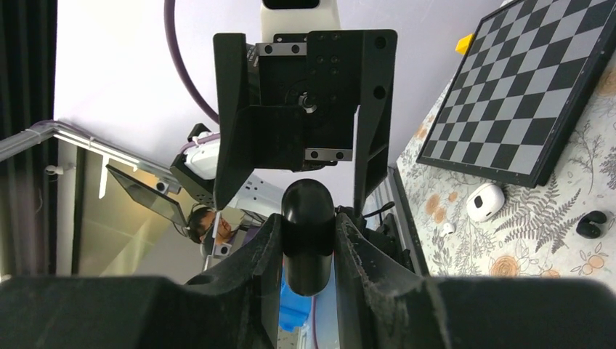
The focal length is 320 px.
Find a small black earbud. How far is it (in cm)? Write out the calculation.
Position in the image: (587, 229)
Edge pixels: (585, 237), (597, 211)
Size in the image = sqrt((597 - 585)**2 + (237 - 211)**2) = 29 px
True size ~ 2.7 cm
Depth = focal length * true size / size in the image = 320 * 2.7 / 29 = 29.8 cm
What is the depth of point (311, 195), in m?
0.13
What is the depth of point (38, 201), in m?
2.65
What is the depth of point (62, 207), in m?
2.88
